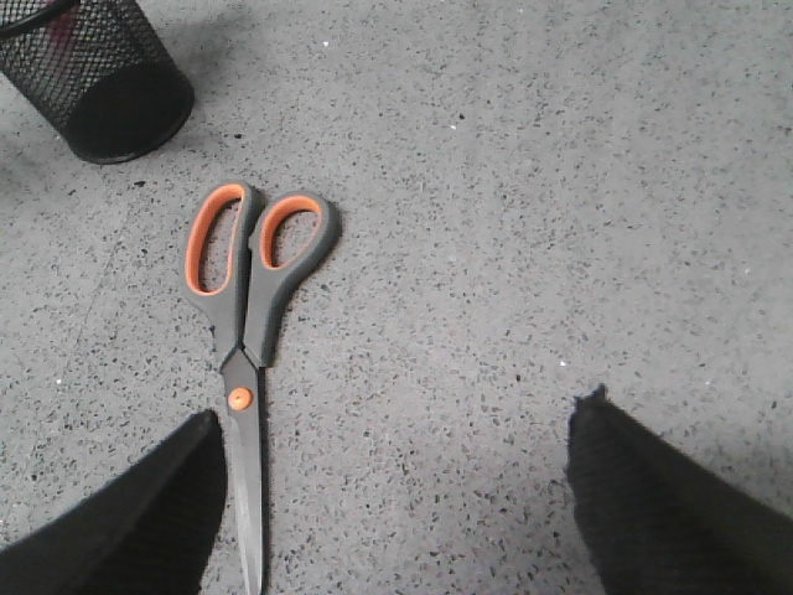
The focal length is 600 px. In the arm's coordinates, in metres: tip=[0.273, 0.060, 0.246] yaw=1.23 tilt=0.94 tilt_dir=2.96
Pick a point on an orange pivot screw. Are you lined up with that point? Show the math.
Orange pivot screw: pixel (240, 397)
Going straight down, the gripper lands at: (481, 553)
Gap right in the image: about -0.096 m
Gap up in the image: about 0.067 m
Image right, in the arm's axes = (cos(yaw), sin(yaw)) = (cos(1.23), sin(1.23)) = (0.334, 0.942)
Image up, in the arm's axes = (-sin(yaw), cos(yaw)) = (-0.942, 0.334)
Move = gap right * image right + gap up * image up = -0.096 * (0.334, 0.942) + 0.067 * (-0.942, 0.334) = (-0.095, -0.068) m
Target = tip + move = (0.273, 0.060) + (-0.095, -0.068) = (0.178, -0.008) m
Distance to move = sqrt((-0.095)^2 + (-0.068)^2) = 0.117 m
Lined up (within 0.02 m)? 0.117 >= 0.02, so no
